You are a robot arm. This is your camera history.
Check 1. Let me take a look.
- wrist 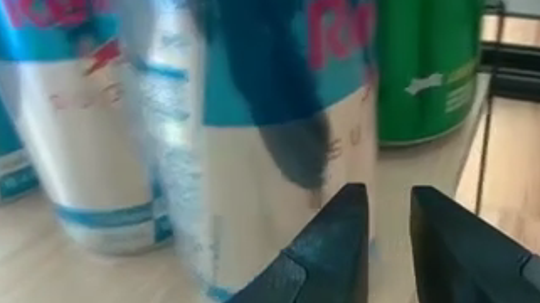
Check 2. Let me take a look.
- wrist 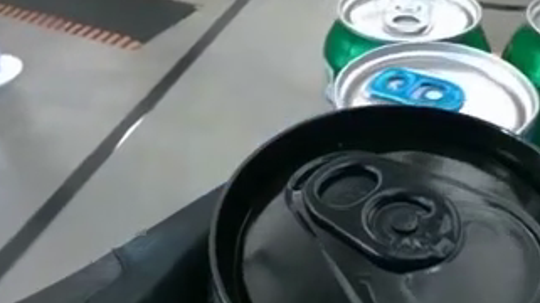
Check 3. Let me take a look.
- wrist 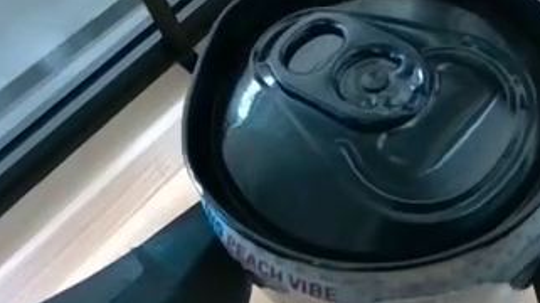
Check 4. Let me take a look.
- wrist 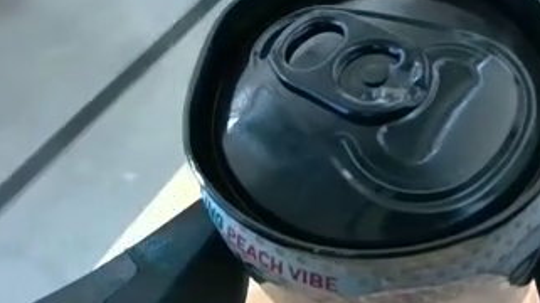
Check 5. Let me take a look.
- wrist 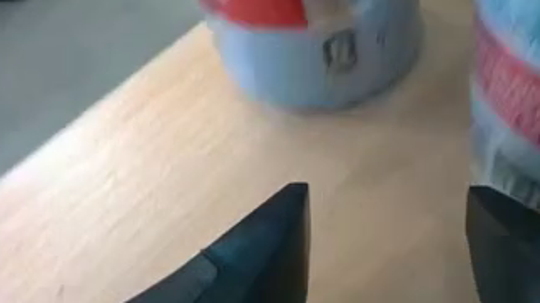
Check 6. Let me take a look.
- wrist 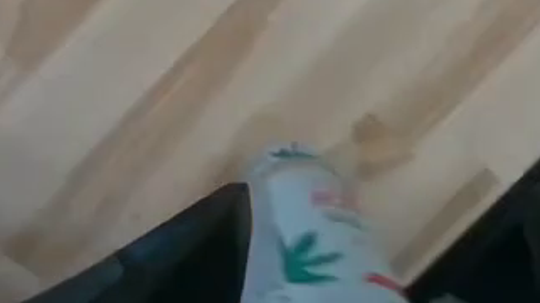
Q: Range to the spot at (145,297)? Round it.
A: approximately 0.07 m
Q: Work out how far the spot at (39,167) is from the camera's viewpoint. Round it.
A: approximately 0.29 m
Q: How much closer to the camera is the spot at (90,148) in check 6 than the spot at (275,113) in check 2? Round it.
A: 1.75 m
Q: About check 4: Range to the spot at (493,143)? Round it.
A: approximately 0.07 m
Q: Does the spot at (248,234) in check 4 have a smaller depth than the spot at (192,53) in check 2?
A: yes
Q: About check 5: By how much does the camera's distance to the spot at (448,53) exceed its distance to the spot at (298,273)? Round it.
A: approximately 0.05 m
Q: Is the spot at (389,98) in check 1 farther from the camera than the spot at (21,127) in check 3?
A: no
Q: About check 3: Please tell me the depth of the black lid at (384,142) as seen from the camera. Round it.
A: approximately 0.08 m
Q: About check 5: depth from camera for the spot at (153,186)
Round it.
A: approximately 0.14 m
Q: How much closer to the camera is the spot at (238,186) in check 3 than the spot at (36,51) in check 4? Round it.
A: 1.91 m
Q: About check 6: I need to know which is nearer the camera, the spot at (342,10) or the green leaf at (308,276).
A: the green leaf at (308,276)
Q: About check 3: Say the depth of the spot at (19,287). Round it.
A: approximately 0.26 m
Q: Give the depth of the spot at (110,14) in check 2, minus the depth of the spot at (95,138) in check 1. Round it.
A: 2.68 m
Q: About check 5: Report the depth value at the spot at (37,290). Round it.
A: approximately 0.13 m
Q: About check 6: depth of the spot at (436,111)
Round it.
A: approximately 0.29 m
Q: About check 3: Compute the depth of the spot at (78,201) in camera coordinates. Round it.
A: approximately 0.27 m
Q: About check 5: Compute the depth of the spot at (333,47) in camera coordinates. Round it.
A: approximately 0.12 m
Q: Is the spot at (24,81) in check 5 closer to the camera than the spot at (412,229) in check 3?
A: no
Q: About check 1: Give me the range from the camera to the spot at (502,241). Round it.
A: approximately 0.08 m
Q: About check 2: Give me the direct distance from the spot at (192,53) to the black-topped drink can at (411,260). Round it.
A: approximately 2.44 m
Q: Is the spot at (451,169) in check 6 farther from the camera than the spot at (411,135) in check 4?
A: yes
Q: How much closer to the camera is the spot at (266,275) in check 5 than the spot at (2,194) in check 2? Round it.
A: 1.79 m
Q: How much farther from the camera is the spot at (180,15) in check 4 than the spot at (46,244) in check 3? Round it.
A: 1.71 m
